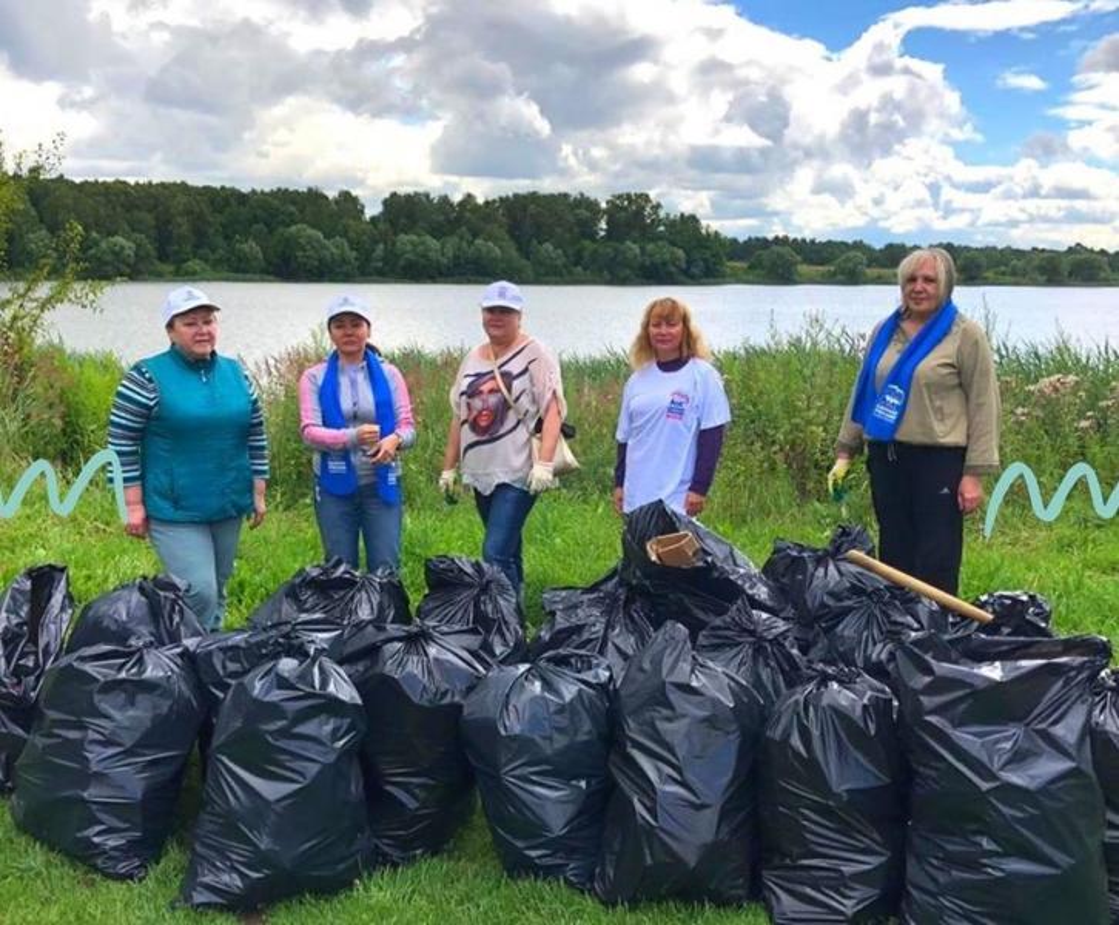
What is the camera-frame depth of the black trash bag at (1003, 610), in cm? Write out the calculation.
Edges: (950, 622), (1051, 625)
True size parallel to the image plane ~ 31.4 cm
Size in the image = sqrt((1051 - 950)**2 + (625 - 622)**2) = 101 px
Focal length ~ 1130 px
Distance = focal length * true size / size in the image = 1130 * 31.4 / 101 = 351.3 cm
